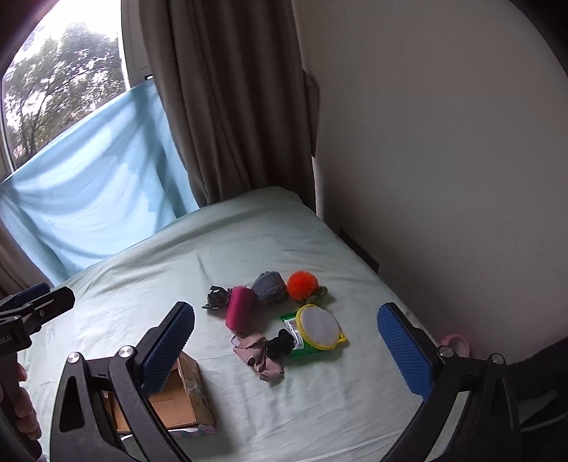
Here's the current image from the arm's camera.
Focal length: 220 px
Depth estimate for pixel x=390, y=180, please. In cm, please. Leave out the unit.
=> 55
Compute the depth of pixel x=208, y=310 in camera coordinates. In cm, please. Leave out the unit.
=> 51
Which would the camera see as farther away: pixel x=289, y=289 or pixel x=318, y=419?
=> pixel x=289, y=289
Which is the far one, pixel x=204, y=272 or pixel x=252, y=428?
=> pixel x=204, y=272
